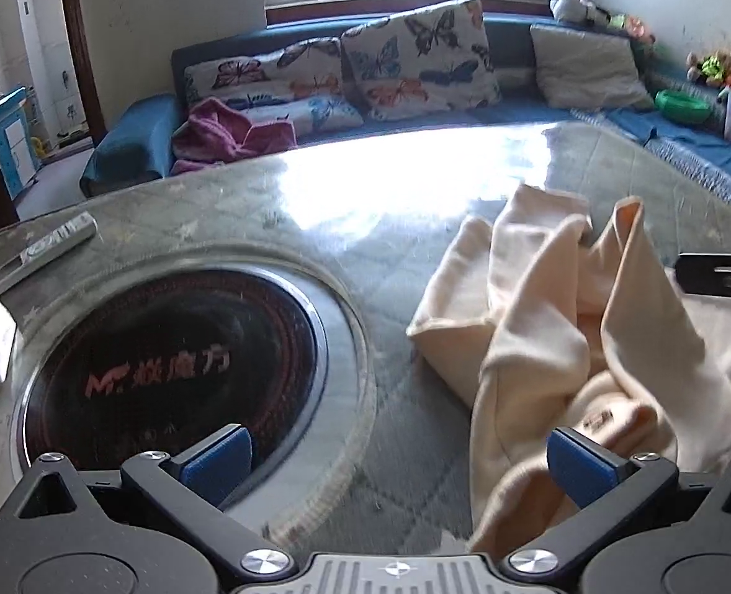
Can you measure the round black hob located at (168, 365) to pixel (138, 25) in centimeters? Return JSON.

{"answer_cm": 184.7}

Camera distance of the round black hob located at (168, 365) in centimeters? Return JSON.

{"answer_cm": 29.1}

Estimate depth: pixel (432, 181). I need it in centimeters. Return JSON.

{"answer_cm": 46.2}

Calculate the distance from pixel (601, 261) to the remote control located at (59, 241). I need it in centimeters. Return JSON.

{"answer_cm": 50.5}

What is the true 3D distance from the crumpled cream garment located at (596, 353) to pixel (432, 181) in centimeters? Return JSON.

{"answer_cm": 28.4}

